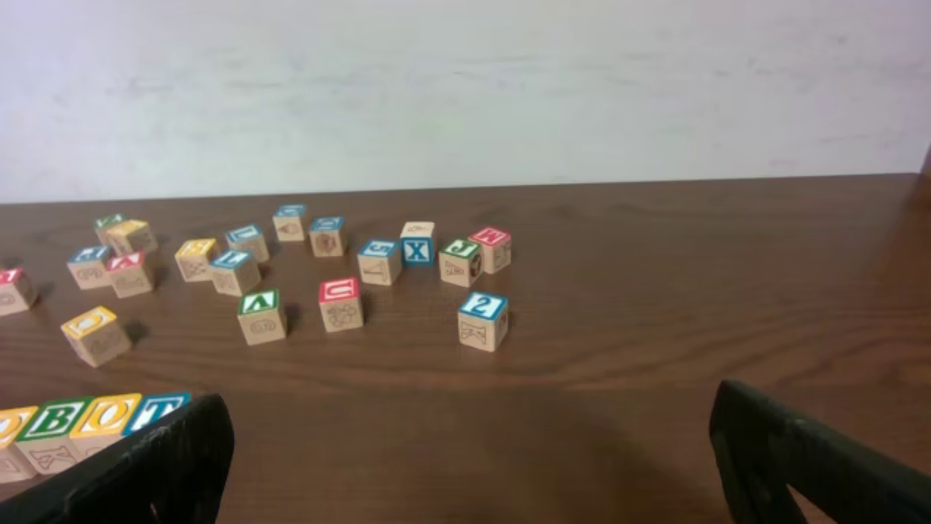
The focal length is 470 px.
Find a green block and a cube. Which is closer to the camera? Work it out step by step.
Green block: at (53, 421), depth ≈ 27.6 cm
Cube: at (483, 312), depth ≈ 34.4 cm
Depths: 27.6 < 34.4
Closer to the camera: green block
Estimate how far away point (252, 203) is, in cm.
61.1
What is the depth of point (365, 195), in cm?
61.3
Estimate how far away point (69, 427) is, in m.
0.271
